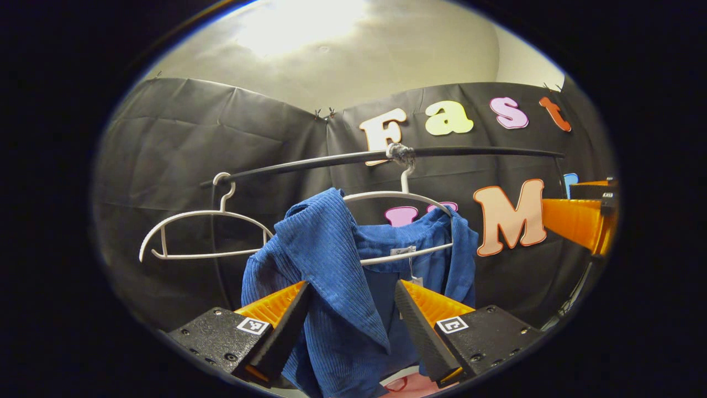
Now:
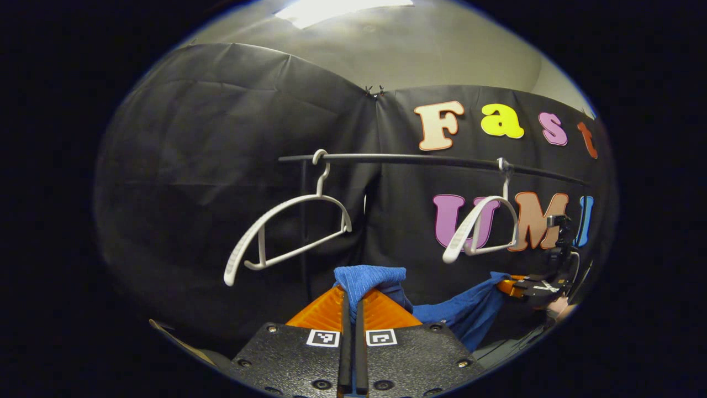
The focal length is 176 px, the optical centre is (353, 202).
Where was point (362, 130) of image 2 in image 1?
[310, 153]
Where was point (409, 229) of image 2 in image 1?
hidden
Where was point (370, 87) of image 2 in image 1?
[319, 110]
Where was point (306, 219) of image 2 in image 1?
[214, 233]
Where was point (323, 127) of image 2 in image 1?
[266, 155]
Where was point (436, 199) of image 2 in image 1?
[389, 213]
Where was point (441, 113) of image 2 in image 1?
[384, 123]
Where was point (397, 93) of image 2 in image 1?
[345, 112]
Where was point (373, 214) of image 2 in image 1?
hidden
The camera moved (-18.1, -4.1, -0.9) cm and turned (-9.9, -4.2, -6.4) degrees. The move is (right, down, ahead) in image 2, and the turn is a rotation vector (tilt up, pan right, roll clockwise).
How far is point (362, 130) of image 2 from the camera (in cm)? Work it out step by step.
In image 1: (310, 153)
Lens distortion: too large to triangulate
Depth by eye ≈ 87.9 cm
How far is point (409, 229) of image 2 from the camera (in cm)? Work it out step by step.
In image 1: hidden, so can't triangulate
Depth by eye ≈ 83.6 cm
